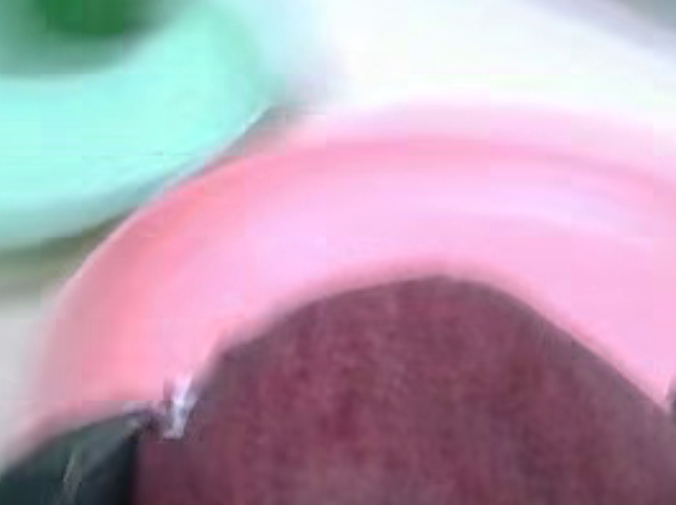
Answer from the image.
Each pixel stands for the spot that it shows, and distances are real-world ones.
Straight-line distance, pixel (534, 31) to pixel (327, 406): 35 cm.
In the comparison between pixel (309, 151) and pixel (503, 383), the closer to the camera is pixel (503, 383).
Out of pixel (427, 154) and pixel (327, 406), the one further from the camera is pixel (427, 154).
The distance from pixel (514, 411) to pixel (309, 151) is 22 cm.
